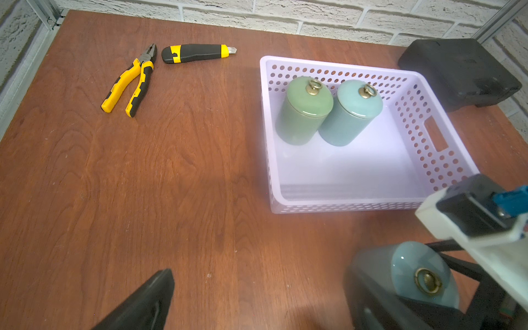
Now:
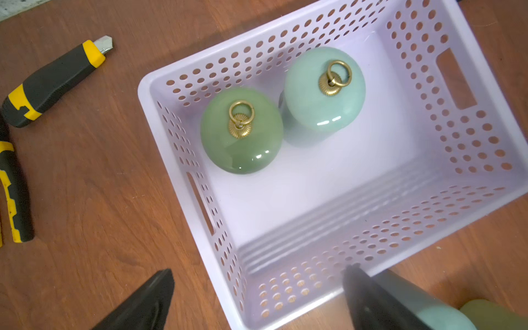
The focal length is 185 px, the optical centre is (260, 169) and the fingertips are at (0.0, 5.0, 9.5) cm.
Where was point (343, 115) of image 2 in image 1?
[368, 109]
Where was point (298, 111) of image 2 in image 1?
[343, 100]
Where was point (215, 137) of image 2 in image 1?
[296, 89]
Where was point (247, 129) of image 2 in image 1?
[316, 92]
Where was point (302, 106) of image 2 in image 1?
[347, 98]
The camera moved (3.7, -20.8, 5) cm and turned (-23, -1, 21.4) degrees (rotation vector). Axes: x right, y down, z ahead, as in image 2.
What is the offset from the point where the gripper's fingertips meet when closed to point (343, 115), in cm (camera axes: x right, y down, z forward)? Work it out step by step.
Same point in image 1: (368, 109)
Lens distortion: small
Corrected for the turn = (368, 109) rotated by (23, 1, -21.4) degrees = (352, -46)
Shift in y = -46 − 115 = -161 px
Pixels from centre = -46 − 169 = -215 px
Depth = (focal length × move down − pixels from centre × move ahead) ÷ shift = (185 × (-20.8) − (-215) × 5) ÷ (-161) = (-3848 − (-1075)) ÷ (-161) = -2773 ÷ (-161) = 17.2 cm
Right of the camera ≈ 7.7 cm
Down from the camera ≈ -4.7 cm
Offset = (right, down, depth) − fingertips = (7.7, -4.7, 17.2) − (0.0, 5.0, 9.5) = (7.7, -9.7, 7.7) cm
Between the fingers? no
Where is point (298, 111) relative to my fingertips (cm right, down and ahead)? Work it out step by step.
Same point in image 1: (343, 100)
Lens distortion: small
Corrected for the turn = (343, 100) rotated by (23, 1, -21.4) degrees = (317, -46)
Shift in y = -46 − 111 = -157 px
Pixels from centre = -46 − 169 = -215 px
Depth = (focal length × move down − pixels from centre × move ahead) ÷ shift = (185 × (-20.8) − (-215) × 5) ÷ (-157) = (-3848 − (-1075)) ÷ (-157) = -2773 ÷ (-157) = 17.7 cm
Right of the camera ≈ 3.6 cm
Down from the camera ≈ -5.2 cm
Offset = (right, down, depth) − fingertips = (3.6, -5.2, 17.7) − (0.0, 5.0, 9.5) = (3.6, -10.2, 8.2) cm
Between the fingers? no
